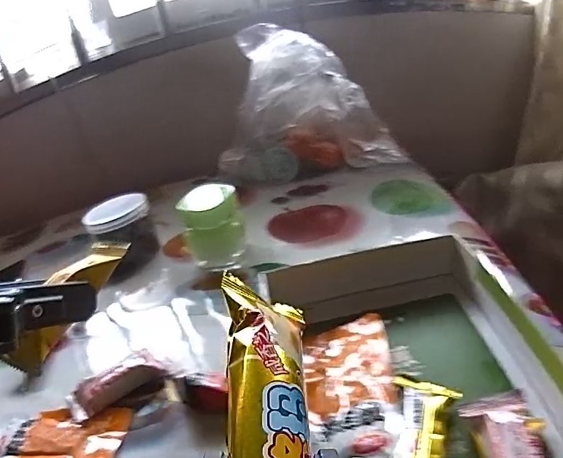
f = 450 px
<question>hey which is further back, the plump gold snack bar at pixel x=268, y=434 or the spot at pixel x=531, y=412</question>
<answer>spot at pixel x=531, y=412</answer>
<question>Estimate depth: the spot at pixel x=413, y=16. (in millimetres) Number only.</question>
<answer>626</answer>
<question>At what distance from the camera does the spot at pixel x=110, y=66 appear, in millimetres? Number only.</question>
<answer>641</answer>
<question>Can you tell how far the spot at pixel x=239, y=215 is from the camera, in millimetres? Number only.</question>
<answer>416</answer>
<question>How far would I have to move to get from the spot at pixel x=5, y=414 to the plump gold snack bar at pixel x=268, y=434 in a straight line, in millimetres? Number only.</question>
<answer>294</answer>
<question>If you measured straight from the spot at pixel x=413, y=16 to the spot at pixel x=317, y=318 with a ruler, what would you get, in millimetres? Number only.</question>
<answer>541</answer>
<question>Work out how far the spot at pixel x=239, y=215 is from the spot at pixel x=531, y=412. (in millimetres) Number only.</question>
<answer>295</answer>
